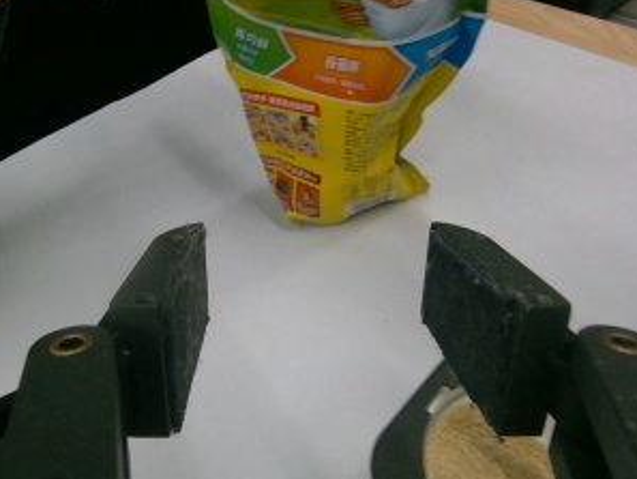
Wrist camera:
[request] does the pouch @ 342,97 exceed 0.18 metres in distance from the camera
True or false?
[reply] true
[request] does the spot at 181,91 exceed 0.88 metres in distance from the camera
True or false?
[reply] false
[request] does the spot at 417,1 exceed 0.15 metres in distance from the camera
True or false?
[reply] true
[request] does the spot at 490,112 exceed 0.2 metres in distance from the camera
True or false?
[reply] true
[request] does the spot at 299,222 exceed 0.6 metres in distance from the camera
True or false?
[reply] false
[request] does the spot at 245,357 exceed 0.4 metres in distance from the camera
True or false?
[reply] false
